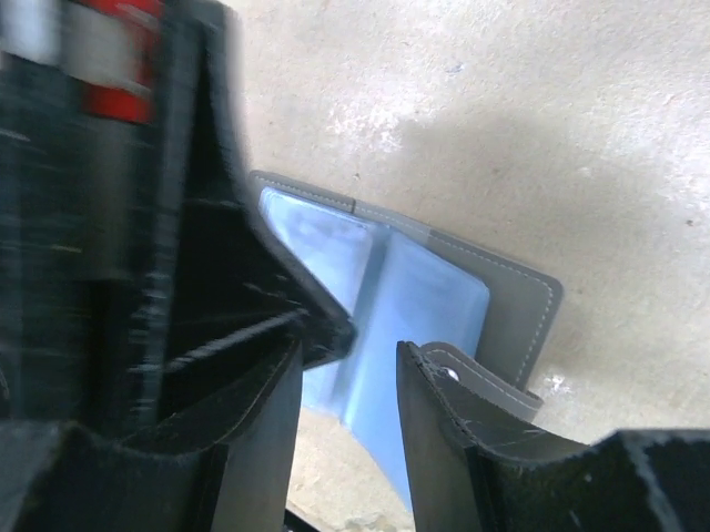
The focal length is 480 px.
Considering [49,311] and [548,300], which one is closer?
[49,311]

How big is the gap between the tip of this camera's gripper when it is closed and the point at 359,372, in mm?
67

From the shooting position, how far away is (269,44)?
231 mm

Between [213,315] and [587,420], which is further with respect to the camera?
[587,420]

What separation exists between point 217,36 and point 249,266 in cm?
5.8

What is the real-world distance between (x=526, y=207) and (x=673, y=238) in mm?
51

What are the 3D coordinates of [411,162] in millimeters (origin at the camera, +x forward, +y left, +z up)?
(206, -24, 44)

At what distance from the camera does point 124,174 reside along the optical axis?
3.06 inches

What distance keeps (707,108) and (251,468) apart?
6.95 inches

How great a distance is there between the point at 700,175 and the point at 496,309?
8.1cm

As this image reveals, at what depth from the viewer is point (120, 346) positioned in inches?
3.77

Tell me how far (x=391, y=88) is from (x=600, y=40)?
0.080m

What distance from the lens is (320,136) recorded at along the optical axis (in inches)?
8.85

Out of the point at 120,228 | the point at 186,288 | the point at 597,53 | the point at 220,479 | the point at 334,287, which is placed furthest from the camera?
the point at 334,287

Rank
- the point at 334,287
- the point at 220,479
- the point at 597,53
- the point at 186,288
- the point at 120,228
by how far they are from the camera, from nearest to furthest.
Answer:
the point at 220,479, the point at 120,228, the point at 186,288, the point at 597,53, the point at 334,287

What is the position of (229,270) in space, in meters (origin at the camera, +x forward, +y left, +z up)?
(0.121, 0.032, -0.001)

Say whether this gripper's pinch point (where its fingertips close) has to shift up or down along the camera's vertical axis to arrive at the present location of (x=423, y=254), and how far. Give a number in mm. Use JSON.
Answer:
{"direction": "up", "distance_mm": 33}

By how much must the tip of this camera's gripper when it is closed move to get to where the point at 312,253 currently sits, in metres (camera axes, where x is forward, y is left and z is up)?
(0.070, 0.016, 0.034)

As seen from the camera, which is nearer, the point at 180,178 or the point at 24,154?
the point at 24,154

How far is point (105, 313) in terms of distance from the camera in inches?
3.57

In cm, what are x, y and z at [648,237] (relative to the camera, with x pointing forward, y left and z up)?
(17.0, -10.4, 1.0)

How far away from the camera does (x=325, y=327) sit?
15.5 centimetres

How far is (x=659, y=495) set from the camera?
30 millimetres

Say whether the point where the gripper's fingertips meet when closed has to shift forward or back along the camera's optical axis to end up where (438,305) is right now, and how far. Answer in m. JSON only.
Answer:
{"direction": "forward", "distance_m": 0.031}

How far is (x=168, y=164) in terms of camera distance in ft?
0.273

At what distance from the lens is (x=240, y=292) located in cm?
12.7

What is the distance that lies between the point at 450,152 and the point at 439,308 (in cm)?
6.6
